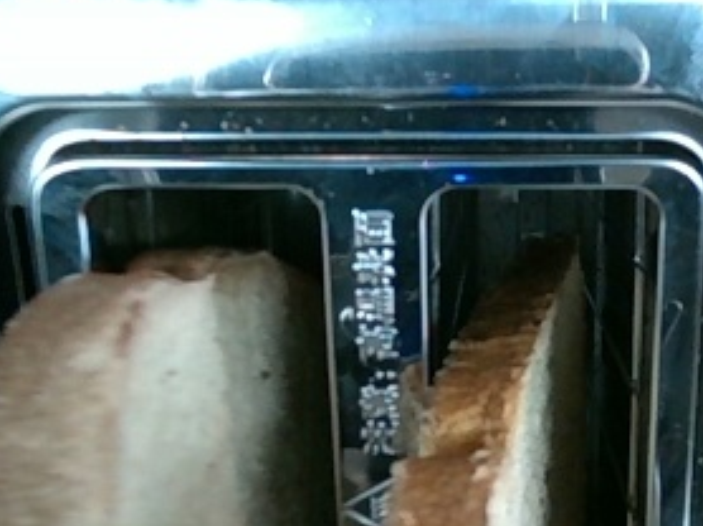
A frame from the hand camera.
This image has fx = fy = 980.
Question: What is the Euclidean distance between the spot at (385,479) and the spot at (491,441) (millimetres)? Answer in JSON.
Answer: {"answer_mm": 28}

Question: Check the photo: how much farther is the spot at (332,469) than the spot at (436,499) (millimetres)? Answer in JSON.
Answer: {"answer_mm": 38}

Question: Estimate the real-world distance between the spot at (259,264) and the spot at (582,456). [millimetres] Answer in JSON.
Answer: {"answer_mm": 65}

